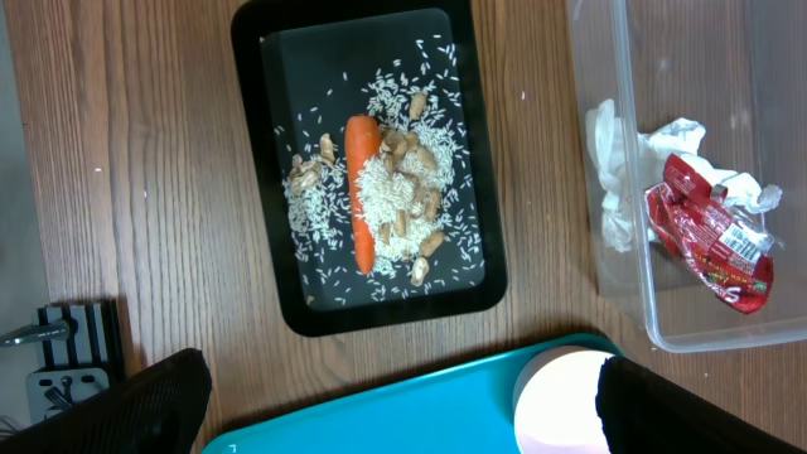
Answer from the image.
How far above or below the gripper's pointing line is the black tray @ (293,63) in the wrist camera image? Answer in cm. Round it. -> Up 4 centimetres.
To point my fingers straight at the teal tray @ (441,411), up or down in my image? -> Down.
Does the teal tray @ (441,411) lie on the left-hand or right-hand side of the gripper? -> Right.
how far forward along the approach axis is the teal tray @ (441,411) relative to the finger tips
Answer in cm. Round it. -> 20 centimetres.
How far forward, along the gripper's axis, is the black tray @ (293,63) from the tips of the jaws? Answer in cm. Round it. -> 31 centimetres.
From the wrist camera, does the black tray @ (293,63) show up left or right of the gripper? -> Left.
